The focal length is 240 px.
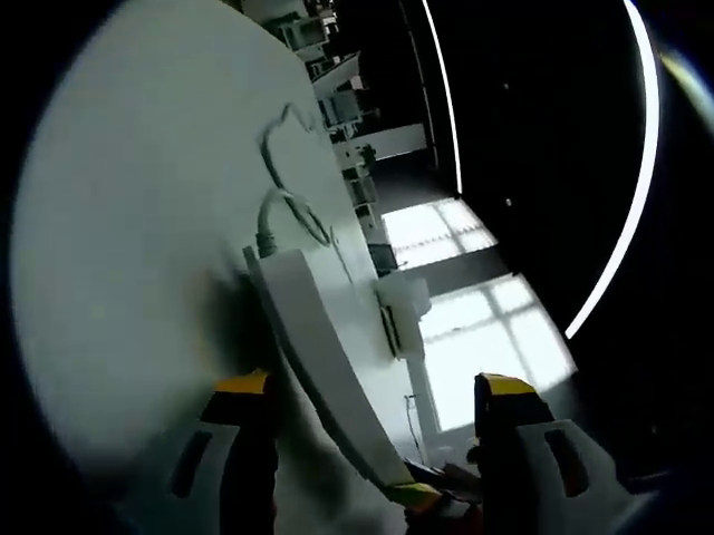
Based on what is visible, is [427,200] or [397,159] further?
[397,159]

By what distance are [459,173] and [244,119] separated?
431.6 centimetres

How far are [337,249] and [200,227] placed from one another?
1.232 ft

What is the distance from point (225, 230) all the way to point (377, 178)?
6205mm

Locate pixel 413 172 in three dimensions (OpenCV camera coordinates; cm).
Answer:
(103.3, -249.8, 572.4)

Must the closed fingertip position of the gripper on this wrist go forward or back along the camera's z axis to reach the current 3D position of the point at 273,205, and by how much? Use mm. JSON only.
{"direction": "forward", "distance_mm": 93}

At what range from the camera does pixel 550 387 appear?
182.8 centimetres

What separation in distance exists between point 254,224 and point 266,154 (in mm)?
99

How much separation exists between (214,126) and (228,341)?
15.4cm

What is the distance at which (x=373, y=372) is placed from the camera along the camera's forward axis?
1.570 ft

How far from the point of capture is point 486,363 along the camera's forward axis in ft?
7.52

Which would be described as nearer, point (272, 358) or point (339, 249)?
point (272, 358)

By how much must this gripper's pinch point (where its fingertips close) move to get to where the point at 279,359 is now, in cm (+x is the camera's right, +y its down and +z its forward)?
(-6.7, 1.7, 2.9)

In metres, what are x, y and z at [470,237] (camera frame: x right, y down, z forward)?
(1.658, -0.511, 3.778)

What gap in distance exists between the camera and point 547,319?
7.746 ft

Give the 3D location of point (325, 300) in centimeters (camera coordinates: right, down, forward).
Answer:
(-6.5, 4.4, 30.8)

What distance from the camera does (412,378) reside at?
7.829 feet

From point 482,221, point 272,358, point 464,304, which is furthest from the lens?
point 482,221

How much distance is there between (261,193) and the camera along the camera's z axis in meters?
0.19

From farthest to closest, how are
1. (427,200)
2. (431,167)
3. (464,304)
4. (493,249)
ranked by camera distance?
(431,167), (427,200), (493,249), (464,304)

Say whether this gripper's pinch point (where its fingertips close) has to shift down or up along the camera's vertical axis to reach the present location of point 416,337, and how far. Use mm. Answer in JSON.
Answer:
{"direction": "down", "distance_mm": 279}

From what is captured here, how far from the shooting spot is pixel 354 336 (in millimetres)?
412

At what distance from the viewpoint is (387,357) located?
0.83m

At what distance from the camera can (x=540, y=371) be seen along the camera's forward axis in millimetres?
1994

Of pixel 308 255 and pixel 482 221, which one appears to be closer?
pixel 308 255

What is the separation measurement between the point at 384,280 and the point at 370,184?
2423mm

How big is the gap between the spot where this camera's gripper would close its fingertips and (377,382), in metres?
0.42
